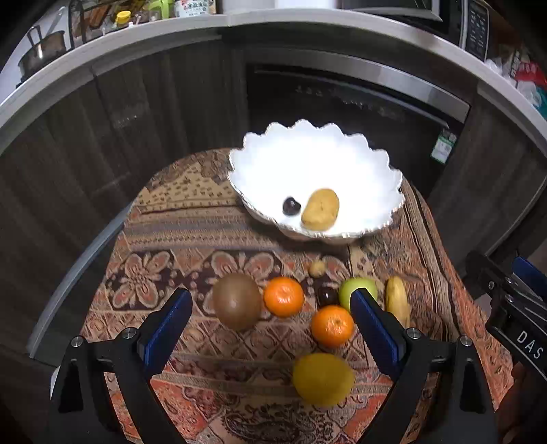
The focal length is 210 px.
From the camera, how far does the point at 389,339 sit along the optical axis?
66mm

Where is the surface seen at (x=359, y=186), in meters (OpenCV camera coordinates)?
(0.162, -0.082, 0.353)

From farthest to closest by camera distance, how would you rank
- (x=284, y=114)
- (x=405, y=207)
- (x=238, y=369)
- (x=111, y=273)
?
(x=284, y=114)
(x=405, y=207)
(x=111, y=273)
(x=238, y=369)

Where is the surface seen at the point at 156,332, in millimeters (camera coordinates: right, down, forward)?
(-46, 41, 69)

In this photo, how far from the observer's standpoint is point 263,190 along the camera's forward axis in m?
0.348

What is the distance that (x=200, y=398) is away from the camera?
170mm

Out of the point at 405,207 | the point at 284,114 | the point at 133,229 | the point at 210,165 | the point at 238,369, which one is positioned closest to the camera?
the point at 238,369

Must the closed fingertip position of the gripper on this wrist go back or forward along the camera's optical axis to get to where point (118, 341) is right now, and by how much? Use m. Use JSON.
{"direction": "back", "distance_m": 0.071}

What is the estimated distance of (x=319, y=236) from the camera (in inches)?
9.38

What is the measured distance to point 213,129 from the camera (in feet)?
1.848

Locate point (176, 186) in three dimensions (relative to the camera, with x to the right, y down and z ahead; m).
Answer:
(-0.187, -0.089, 0.380)

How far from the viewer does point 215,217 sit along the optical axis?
1.084 feet

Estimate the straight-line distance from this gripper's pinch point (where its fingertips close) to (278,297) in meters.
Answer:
0.097

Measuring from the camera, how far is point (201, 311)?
0.236 m

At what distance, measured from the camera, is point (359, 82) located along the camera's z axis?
0.365 metres

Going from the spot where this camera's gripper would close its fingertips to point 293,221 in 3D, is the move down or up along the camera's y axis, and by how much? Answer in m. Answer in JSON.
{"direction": "up", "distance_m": 0.050}

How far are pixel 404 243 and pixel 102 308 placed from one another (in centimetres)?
48.3

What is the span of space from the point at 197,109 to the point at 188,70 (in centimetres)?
12.0

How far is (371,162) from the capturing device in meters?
0.350

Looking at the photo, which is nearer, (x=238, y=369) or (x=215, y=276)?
(x=238, y=369)

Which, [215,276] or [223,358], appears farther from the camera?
[215,276]

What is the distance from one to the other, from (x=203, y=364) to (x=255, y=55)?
0.676 metres

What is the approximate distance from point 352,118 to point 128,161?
21.47 inches

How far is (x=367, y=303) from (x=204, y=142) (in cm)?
60.8

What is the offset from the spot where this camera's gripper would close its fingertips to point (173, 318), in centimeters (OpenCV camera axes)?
(-4.5, 0.6, -4.6)

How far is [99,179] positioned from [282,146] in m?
0.393

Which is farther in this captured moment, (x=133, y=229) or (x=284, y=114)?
(x=284, y=114)
